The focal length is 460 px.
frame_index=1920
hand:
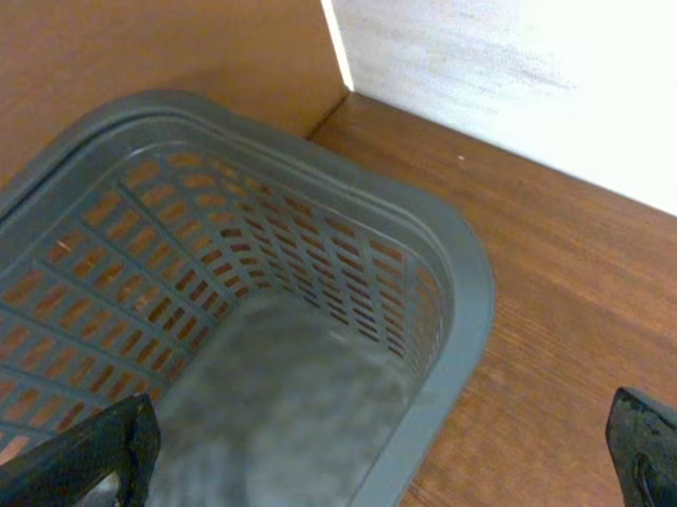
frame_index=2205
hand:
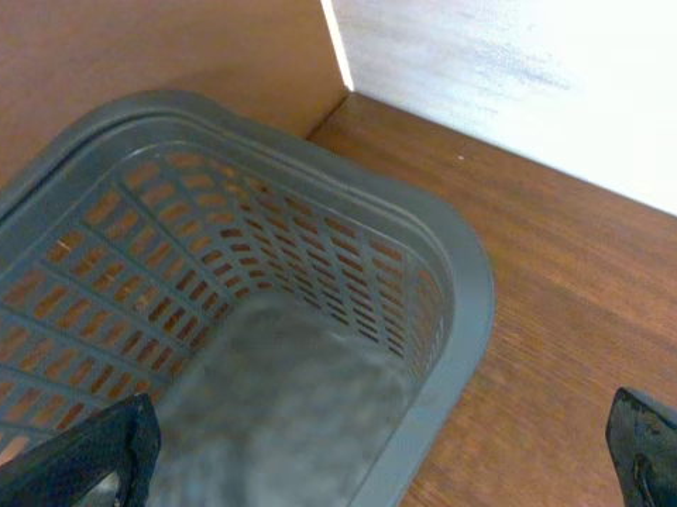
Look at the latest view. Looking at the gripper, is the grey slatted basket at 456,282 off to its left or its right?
right
